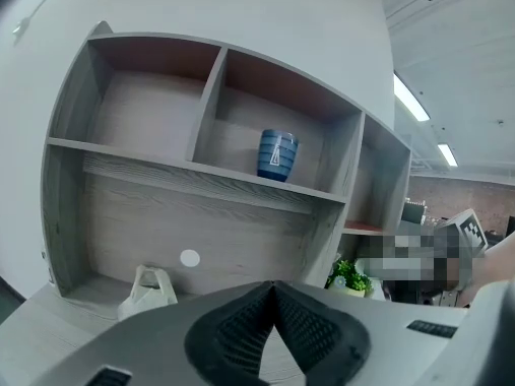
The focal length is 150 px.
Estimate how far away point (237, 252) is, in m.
0.384
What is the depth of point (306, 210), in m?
0.422
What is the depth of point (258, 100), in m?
0.339
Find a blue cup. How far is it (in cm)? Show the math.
Location: (277, 149)
Opposite edges: (258, 151), (294, 158)
Apparent size = √((294 − 258)² + (158 − 151)²) = 37 px
Real size ≈ 6.9 cm
Depth = focal length × real size ÷ apparent size = 150 × 6.9 ÷ 37 = 28.0 cm
